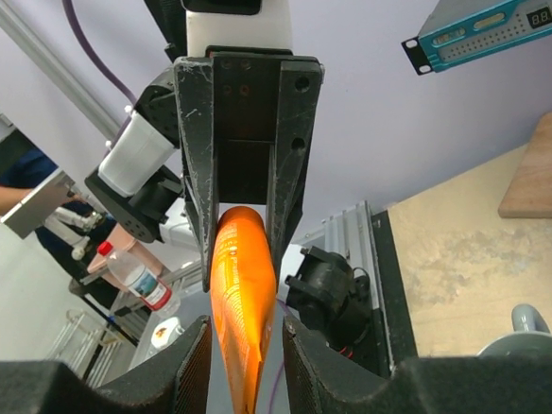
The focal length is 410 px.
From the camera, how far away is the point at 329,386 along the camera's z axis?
0.072 metres

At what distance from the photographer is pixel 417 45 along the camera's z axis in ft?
1.376

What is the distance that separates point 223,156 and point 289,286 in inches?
11.57

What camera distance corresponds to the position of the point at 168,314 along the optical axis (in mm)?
934

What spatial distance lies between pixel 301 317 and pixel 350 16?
1.463ft

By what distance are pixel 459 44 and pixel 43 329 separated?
2876mm

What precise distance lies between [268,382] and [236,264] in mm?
523

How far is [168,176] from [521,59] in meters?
0.556

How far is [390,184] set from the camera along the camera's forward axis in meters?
0.792

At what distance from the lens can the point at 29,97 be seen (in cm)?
79.8

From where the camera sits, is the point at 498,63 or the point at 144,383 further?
the point at 498,63

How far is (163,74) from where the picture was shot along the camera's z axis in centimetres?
37.2

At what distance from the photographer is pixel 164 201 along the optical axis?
1.844 feet

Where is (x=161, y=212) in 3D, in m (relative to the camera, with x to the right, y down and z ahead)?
(-0.158, 0.007, 0.555)

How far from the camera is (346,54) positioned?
658mm

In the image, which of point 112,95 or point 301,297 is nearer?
point 301,297

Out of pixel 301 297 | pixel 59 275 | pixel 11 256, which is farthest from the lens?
pixel 59 275

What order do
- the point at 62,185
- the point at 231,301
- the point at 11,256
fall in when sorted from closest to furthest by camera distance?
the point at 231,301 → the point at 62,185 → the point at 11,256

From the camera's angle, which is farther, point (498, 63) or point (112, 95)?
point (112, 95)

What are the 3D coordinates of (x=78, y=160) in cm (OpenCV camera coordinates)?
(-43.2, -10.2, 87.5)

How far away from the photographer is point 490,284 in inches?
20.97

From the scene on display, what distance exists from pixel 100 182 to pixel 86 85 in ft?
0.932

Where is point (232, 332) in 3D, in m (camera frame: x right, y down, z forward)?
(-0.014, 0.038, 0.124)
